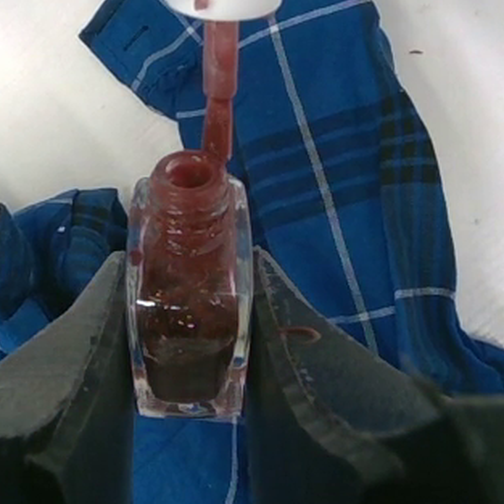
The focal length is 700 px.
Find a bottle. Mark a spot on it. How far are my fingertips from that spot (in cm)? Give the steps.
Where the fingertips would meet: at (193, 263), depth ≈ 14.9 cm
Bottle: at (190, 285), depth ≈ 10.8 cm
Forward = object depth - fingertip depth = 10.8 - 14.9 = -4.1 cm
Right of the fingertips ≈ 0.0 cm
Down from the fingertips ≈ -0.1 cm
Straight-line distance = √(forward² + right² + down²) = √((-4.1)² + 0.0² + (-0.1)²) = 4.1 cm
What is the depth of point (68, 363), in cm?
8.5
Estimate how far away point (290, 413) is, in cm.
7.2
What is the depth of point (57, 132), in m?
0.370
